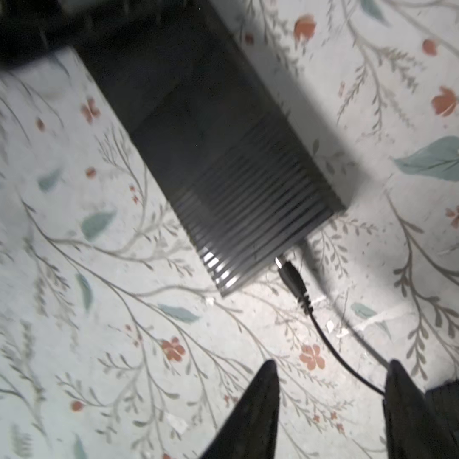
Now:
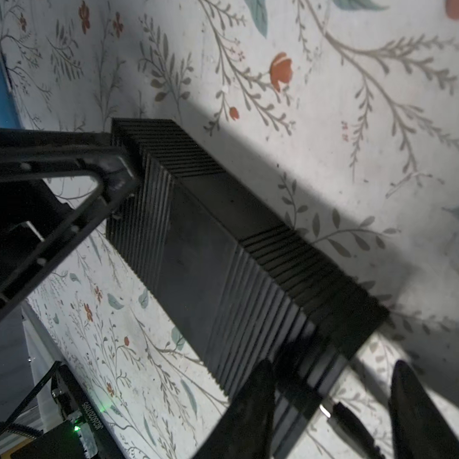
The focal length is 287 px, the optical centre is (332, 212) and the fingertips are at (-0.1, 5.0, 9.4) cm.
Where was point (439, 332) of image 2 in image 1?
[365, 234]
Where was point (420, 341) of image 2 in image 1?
[352, 239]
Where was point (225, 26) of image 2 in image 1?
out of view
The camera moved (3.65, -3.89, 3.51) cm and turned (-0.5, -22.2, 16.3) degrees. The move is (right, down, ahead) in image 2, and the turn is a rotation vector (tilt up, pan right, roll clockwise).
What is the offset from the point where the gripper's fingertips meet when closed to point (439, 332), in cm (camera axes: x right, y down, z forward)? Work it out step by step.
Same point in image 1: (365, 234)
Lens distortion: small
With the camera's turn undone = (365, 234) rotated by (0.5, 22.2, -16.3) degrees = (493, 205)
Shift in y = 205 − 332 = -127 px
Pixels from centre = 205 − 212 = -7 px
Depth = (focal length × move down − pixels from centre × move ahead) / shift = (287 × (-3.89) − (-7) × 3.51) / (-127) = (-1116.43 − (-24.57)) / (-127) = -1091.86 / (-127) = 8.6 cm
Right of the camera ≈ 3.2 cm
Down from the camera ≈ 3.4 cm
From the fingertips = (right, down, depth) − fingertips = (3.2, 3.4, 8.6) − (-0.1, 5.0, 9.4) = (3.3, -1.6, -0.8) cm
Between the fingers? no
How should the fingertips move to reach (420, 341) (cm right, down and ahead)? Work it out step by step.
Same point in image 1: (352, 239)
Lens distortion: small
With the camera's turn undone = (352, 239) rotated by (0.5, 22.2, -16.3) degrees = (479, 215)
Shift in y = 215 − 341 = -126 px
Pixels from centre = 215 − 212 = 3 px
Depth = (focal length × move down − pixels from centre × move ahead) / shift = (287 × (-3.89) − 3 × 3.51) / (-126) = (-1116.43 − 10.53) / (-126) = -1126.96 / (-126) = 8.9 cm
Right of the camera ≈ 2.8 cm
Down from the camera ≈ 3.8 cm
From the fingertips = (right, down, depth) − fingertips = (2.8, 3.8, 8.9) − (-0.1, 5.0, 9.4) = (2.9, -1.2, -0.5) cm
Between the fingers? maybe
